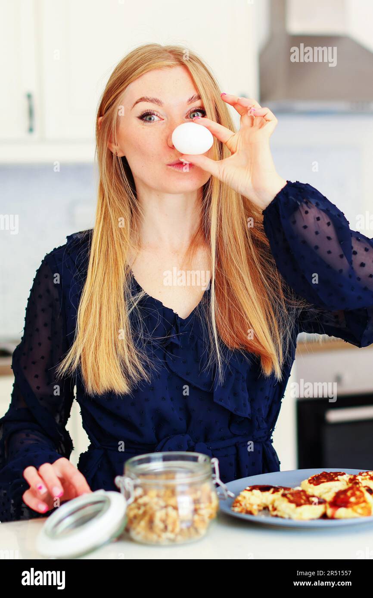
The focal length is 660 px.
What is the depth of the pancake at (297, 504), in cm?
73.2
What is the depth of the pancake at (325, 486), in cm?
78.6
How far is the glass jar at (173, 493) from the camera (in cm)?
67.4
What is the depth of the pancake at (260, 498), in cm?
76.2
